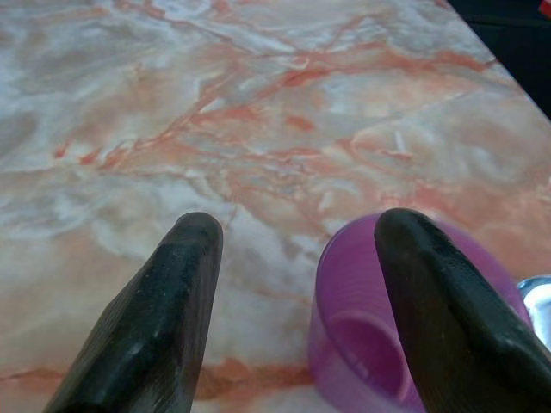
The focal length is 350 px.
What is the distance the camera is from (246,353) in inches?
7.13

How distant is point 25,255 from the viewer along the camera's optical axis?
0.21 m

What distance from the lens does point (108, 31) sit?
40.1 centimetres

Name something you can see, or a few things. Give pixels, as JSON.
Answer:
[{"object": "cup", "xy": [362, 335]}]

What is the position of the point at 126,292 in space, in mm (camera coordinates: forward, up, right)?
(66, -17, -29)

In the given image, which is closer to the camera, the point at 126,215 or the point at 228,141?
the point at 126,215

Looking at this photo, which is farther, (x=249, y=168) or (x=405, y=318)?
(x=249, y=168)

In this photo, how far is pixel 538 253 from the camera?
0.24 m

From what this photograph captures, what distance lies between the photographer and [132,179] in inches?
9.95

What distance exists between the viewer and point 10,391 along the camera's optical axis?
0.530ft

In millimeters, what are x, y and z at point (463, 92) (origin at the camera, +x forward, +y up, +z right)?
(379, 127, 206)

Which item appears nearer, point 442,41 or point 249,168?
point 249,168

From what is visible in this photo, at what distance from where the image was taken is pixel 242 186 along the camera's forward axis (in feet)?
0.84

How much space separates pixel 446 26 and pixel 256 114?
14.70 inches

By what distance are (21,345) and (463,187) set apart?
31.4 cm

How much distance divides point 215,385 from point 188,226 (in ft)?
0.38

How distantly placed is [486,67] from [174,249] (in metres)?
0.48

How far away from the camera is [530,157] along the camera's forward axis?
1.023ft
